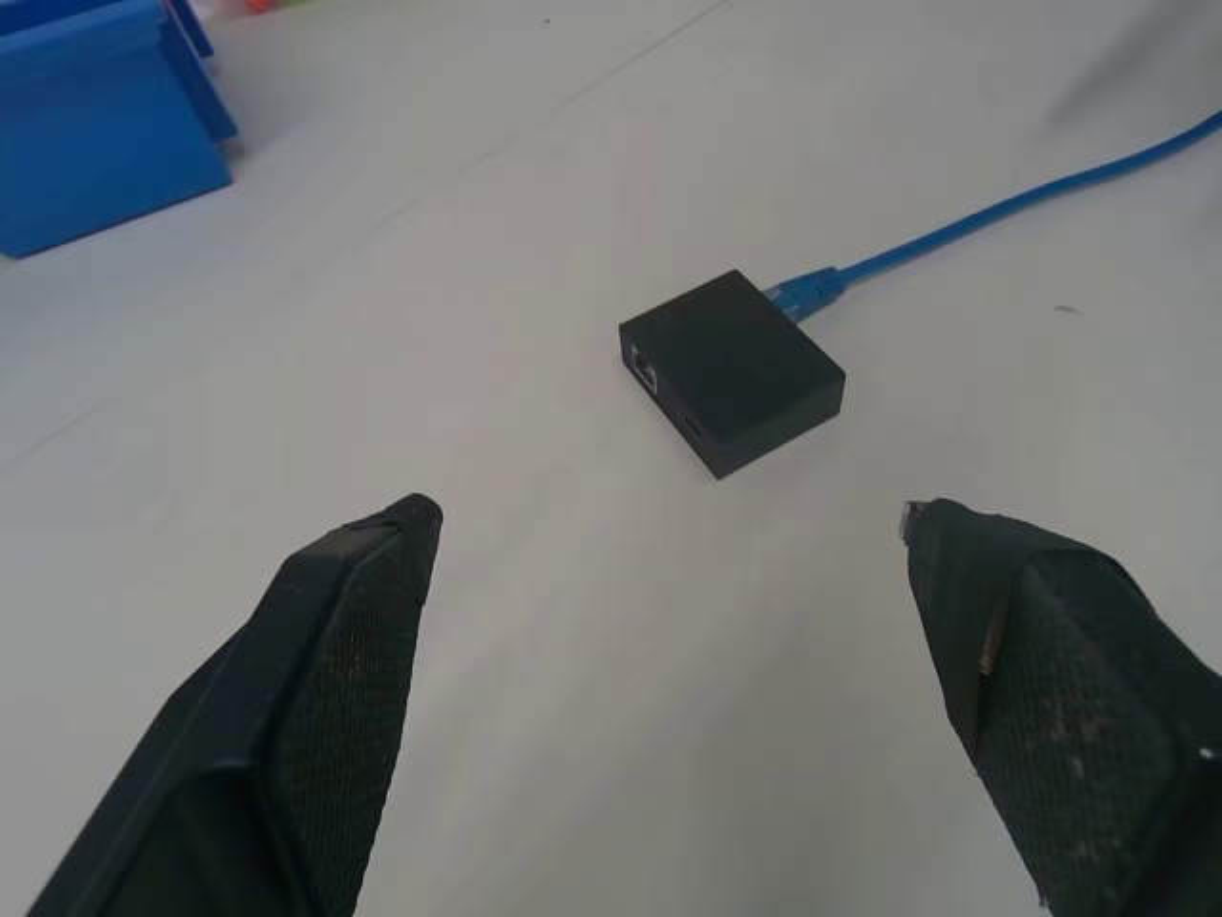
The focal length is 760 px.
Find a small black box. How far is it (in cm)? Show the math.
Location: (728, 367)
Endpoints: (678, 299), (791, 438)
Apparent size = √((791 - 678)² + (438 - 299)²) = 179 px
Actual size ≈ 6.0 cm
Depth = focal length × actual size / apparent size = 760 × 6.0 / 179 = 25.5 cm
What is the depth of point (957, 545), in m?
0.085
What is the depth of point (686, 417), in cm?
23.3
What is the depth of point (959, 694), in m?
0.085
